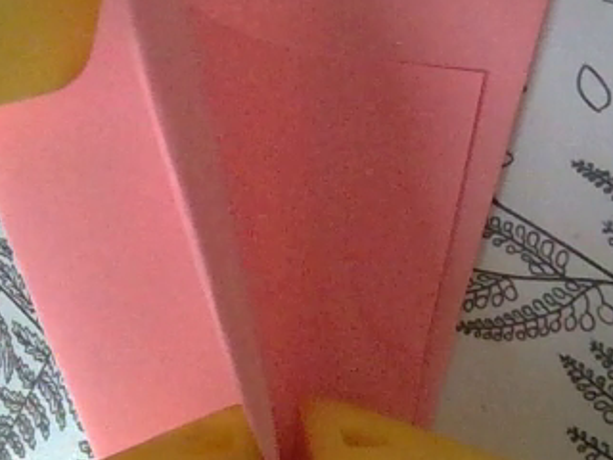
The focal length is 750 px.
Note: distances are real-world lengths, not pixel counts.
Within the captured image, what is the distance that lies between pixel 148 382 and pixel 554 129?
0.06 metres

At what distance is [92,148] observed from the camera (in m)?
0.11

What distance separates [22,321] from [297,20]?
0.06 metres

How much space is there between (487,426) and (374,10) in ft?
0.17

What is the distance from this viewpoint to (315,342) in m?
0.10

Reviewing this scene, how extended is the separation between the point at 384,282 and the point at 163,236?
0.03 m

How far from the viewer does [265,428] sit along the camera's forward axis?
0.09 m

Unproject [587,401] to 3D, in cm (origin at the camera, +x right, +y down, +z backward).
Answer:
(3.1, 1.9, -8.7)

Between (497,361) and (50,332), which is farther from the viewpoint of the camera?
(50,332)

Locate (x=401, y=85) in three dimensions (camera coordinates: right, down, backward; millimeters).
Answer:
(12, -18, -93)

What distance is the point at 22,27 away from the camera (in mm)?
55

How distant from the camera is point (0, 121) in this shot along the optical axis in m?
0.11

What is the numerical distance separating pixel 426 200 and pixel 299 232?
0.02 meters

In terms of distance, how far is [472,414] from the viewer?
0.09 metres

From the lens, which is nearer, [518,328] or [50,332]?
[518,328]

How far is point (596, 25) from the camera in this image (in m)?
0.09

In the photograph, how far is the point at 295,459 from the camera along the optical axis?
0.296ft

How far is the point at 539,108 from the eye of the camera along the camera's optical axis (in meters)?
0.09

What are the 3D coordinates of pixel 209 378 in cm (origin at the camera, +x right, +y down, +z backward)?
(-1.3, 1.9, -10.1)
